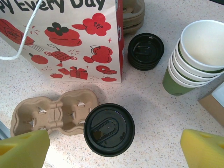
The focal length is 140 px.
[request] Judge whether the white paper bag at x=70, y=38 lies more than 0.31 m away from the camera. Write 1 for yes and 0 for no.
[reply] 0
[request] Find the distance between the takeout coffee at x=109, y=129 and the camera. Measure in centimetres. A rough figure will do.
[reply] 23 cm
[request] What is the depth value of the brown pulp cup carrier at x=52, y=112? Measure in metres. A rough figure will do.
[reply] 0.32 m
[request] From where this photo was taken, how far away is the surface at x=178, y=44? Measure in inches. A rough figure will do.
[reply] 9 in
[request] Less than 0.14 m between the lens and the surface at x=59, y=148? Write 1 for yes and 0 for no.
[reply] 0
